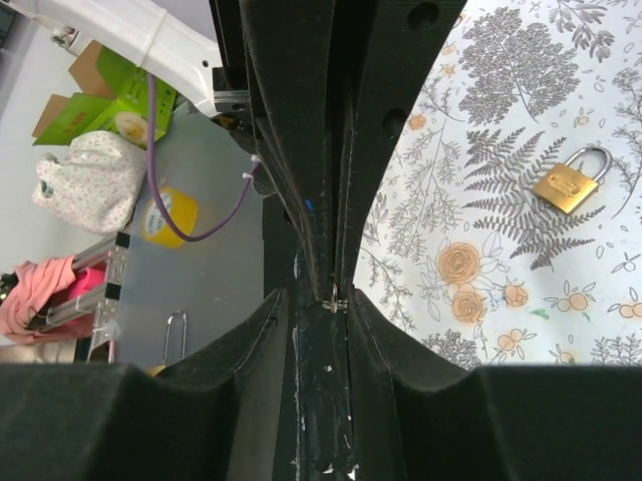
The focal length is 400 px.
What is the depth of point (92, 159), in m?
0.747
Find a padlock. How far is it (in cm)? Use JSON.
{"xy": [567, 181], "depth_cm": 31.2}
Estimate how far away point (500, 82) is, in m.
0.392
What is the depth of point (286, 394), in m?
0.428
